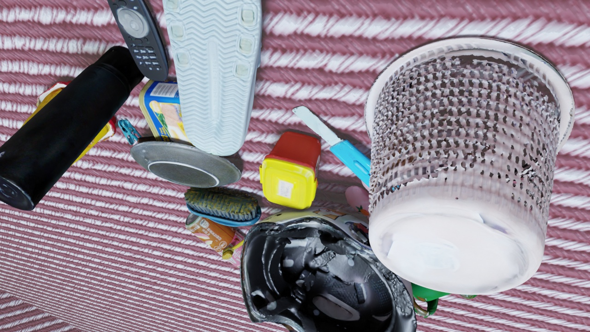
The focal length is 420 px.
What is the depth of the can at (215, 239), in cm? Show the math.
Edge pixels: (185, 220), (242, 250)
Real size parallel to the image plane ≈ 12.7 cm
Apparent size = sqrt((242 - 185)^2 + (250 - 220)^2) = 64 px
Depth = focal length * real size / apparent size = 420 * 12.7 / 64 = 83.3 cm
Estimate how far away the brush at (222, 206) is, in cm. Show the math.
Edge pixels: (184, 198), (261, 212)
Real size parallel to the image plane ≈ 14.0 cm
Apparent size = sqrt((261 - 184)^2 + (212 - 198)^2) = 78 px
Depth = focal length * real size / apparent size = 420 * 14.0 / 78 = 75.4 cm
